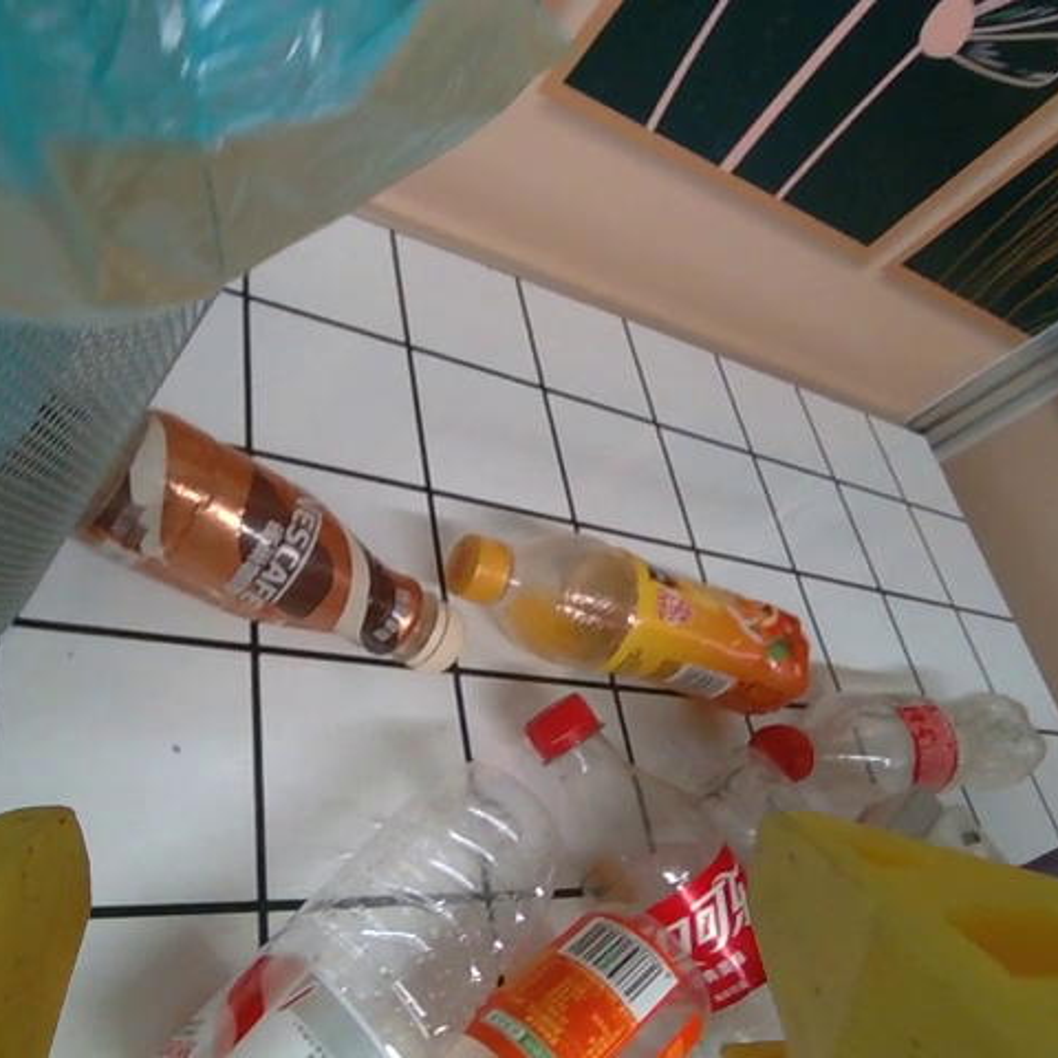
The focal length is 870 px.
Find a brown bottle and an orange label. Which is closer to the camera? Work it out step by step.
Brown bottle: pixel (197, 516), depth ≈ 31.3 cm
Orange label: pixel (702, 640), depth ≈ 42.4 cm
Compare the depths: 31.3 < 42.4
Closer to the camera: brown bottle
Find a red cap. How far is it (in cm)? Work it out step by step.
Location: (569, 721)
Edge pixels: (533, 745), (590, 707)
Size in pixels = √((590 - 533)² + (745 - 707)²) = 69 px
Real size ≈ 3.1 cm
Distance = focal length · real size / size in pixels = 870 · 3.1 / 69 = 39.1 cm
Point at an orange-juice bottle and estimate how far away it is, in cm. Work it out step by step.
Location: (569, 596)
Edge pixels: (610, 671), (648, 565)
Size in pixels = √((648 - 610)² + (671 - 565)²) = 113 px
Real size ≈ 5.4 cm
Distance = focal length · real size / size in pixels = 870 · 5.4 / 113 = 41.6 cm
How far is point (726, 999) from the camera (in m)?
0.332
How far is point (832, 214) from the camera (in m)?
0.641
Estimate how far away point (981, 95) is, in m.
0.566
